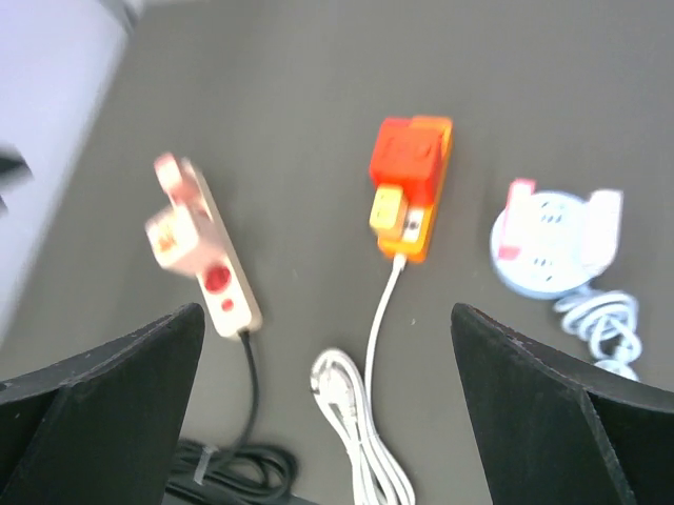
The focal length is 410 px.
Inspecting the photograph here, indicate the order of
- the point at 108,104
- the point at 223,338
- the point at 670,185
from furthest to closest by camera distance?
the point at 108,104
the point at 223,338
the point at 670,185

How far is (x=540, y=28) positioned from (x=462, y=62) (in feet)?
0.321

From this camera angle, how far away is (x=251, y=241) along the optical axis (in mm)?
522

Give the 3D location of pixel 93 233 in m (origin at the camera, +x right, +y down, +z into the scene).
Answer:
(-0.365, -0.034, 0.613)

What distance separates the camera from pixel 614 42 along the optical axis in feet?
1.515

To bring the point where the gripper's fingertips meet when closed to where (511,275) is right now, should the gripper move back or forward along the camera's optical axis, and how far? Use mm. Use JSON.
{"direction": "forward", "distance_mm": 238}

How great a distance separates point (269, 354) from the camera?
46.7cm

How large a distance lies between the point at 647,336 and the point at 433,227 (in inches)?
8.61

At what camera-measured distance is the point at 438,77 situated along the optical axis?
0.516 meters

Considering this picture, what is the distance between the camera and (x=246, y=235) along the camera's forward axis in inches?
20.77

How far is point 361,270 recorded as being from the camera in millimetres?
465

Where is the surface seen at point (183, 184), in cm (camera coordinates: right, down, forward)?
(-18.7, -8.7, 50.2)

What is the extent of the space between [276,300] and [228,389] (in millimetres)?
115

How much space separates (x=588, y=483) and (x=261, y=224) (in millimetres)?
483

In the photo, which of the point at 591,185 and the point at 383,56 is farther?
the point at 383,56

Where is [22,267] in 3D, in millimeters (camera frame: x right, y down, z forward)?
(-530, 20, 688)

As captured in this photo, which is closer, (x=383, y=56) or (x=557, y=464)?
(x=557, y=464)

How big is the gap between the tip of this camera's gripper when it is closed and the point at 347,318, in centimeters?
30.8

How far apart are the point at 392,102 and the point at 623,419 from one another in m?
0.514

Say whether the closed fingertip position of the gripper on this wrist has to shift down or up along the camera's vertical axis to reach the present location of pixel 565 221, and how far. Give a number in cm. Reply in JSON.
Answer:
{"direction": "up", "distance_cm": 5.3}

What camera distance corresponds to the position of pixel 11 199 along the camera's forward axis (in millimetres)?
659

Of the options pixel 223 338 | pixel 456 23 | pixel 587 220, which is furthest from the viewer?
pixel 456 23

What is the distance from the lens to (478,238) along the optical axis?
17.23 inches

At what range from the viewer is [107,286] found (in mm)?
571

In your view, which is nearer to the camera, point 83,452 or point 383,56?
point 83,452

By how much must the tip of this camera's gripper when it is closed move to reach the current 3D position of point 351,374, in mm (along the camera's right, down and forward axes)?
(18, 97, 259)

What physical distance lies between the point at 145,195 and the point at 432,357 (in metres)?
0.464
